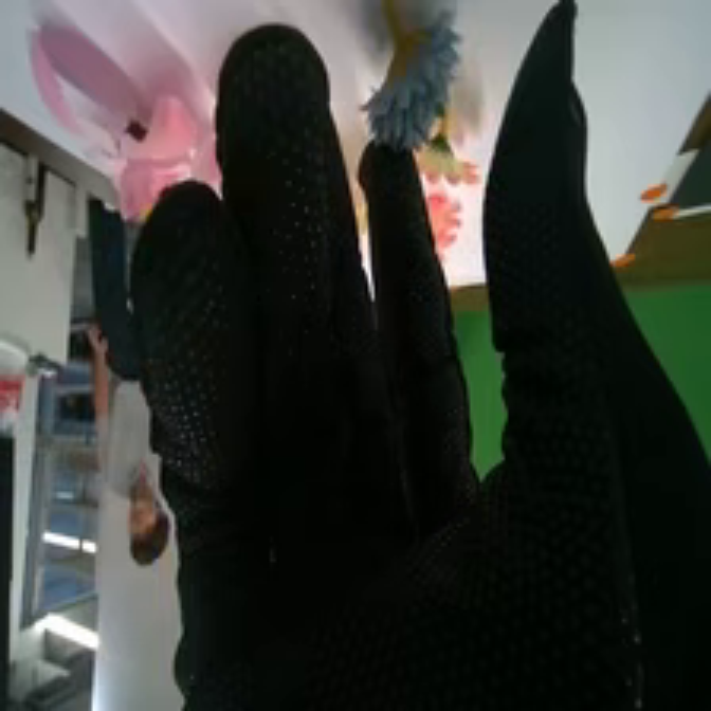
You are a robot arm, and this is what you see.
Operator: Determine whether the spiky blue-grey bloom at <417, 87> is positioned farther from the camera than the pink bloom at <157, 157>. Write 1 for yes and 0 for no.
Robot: 0
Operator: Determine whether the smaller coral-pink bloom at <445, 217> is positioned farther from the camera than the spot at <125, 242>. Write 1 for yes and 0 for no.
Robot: 0
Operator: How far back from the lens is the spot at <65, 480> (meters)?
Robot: 3.777 meters
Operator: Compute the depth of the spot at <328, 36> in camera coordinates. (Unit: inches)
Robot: 5.4 inches
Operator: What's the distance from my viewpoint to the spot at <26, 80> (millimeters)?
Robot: 158 millimeters
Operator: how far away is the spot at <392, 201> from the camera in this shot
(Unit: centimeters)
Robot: 12.0 centimeters
